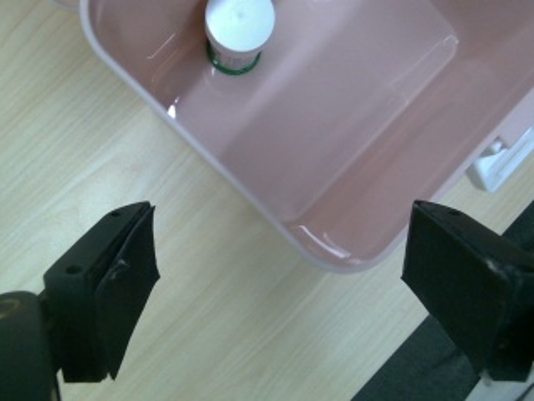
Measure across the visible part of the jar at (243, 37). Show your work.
Physical size ≈ 3.6 cm
Edge pixels: (207, 37), (269, 37)
Size in pixels = 269 - 207 = 62 px
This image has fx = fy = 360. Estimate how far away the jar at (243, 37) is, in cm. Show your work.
Depth = focal length · physical size / size in pixels = 360 · 3.6 / 62 = 20.9 cm
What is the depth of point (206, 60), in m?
0.26
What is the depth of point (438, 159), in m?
0.17
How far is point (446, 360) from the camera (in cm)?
35.7
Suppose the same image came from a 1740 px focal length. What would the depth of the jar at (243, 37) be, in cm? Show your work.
Depth = focal length · physical size / size in pixels = 1740 · 3.6 / 62 = 101.0 cm
